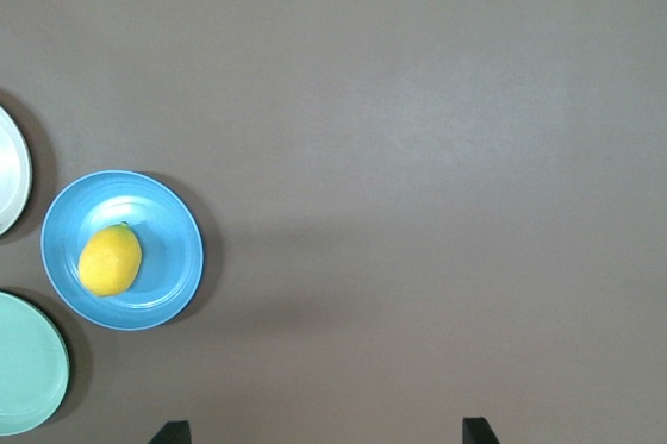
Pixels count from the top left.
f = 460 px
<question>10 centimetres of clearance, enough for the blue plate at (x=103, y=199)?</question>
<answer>No.</answer>
